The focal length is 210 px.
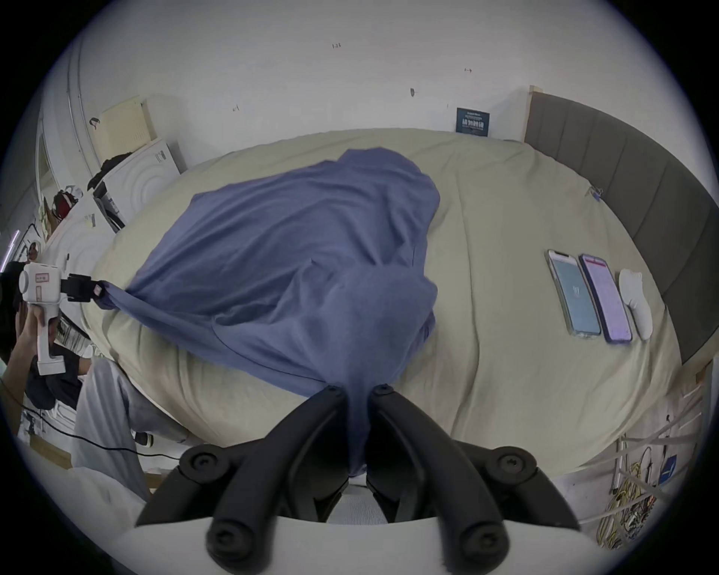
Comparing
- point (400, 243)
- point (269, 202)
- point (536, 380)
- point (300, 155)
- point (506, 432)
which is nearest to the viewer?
point (506, 432)

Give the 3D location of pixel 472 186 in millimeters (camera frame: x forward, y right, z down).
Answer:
(361, 229, -205)

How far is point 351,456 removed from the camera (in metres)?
0.083

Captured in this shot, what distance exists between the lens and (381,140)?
604 mm

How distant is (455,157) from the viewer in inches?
18.38

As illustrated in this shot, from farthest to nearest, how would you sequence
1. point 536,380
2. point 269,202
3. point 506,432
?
point 269,202 > point 536,380 > point 506,432

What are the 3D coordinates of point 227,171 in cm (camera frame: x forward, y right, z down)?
(64.0, -51.3, -45.1)

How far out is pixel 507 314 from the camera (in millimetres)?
203

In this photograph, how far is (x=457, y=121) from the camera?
773 millimetres

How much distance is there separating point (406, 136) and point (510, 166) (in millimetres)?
384

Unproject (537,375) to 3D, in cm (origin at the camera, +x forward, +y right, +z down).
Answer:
(15.7, 18.4, 9.0)

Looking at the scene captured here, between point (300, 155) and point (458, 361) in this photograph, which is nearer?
point (458, 361)

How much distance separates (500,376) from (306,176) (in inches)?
18.98

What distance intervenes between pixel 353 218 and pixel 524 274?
25.3cm

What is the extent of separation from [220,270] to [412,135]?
776mm

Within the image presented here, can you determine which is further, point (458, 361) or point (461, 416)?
point (458, 361)

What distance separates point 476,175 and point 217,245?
0.545 meters

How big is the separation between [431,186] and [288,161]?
45.7 cm

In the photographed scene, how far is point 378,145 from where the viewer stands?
0.560 metres

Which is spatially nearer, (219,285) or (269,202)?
(219,285)

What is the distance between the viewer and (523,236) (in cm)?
27.0

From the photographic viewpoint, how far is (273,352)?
0.169m

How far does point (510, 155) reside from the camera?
1.588 ft
